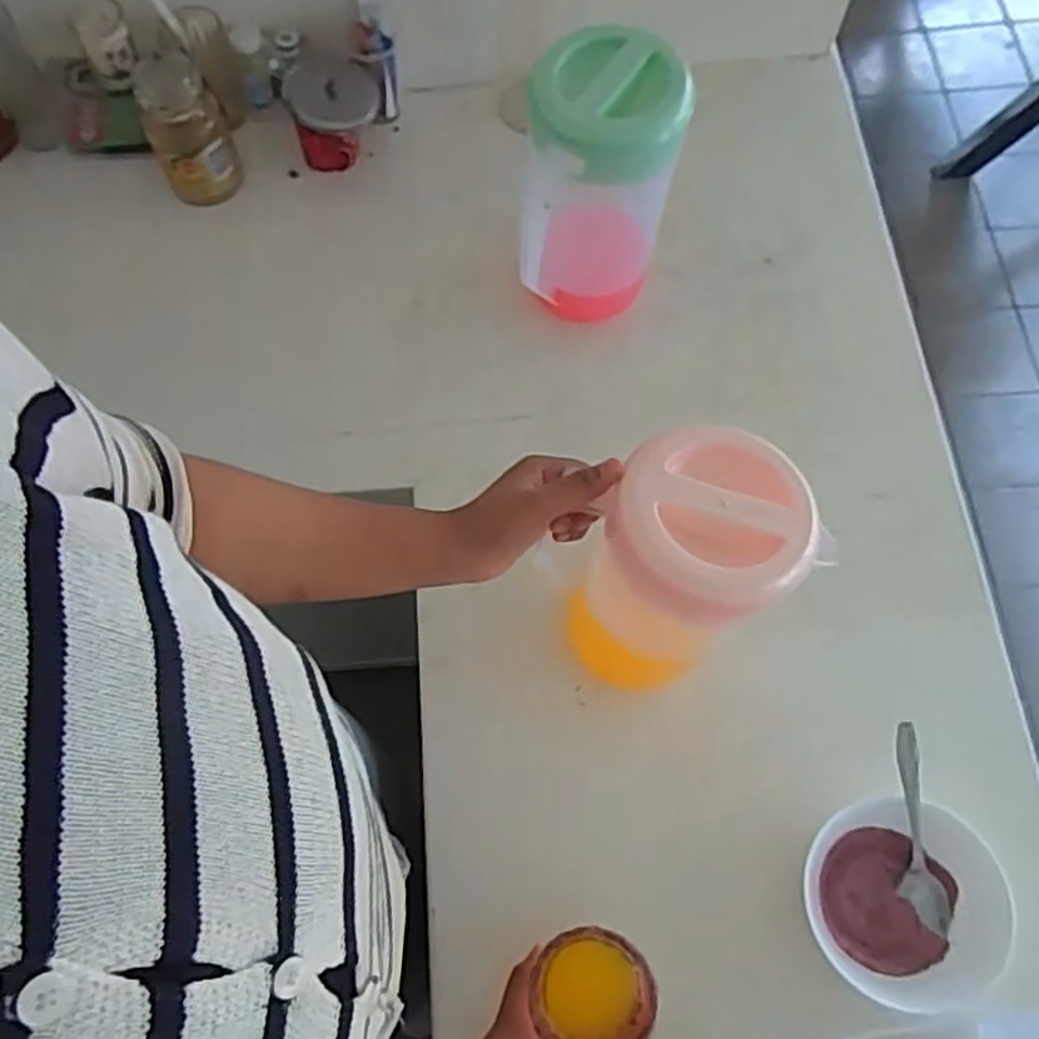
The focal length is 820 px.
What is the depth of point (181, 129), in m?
0.806
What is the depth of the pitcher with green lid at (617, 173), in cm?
72.2
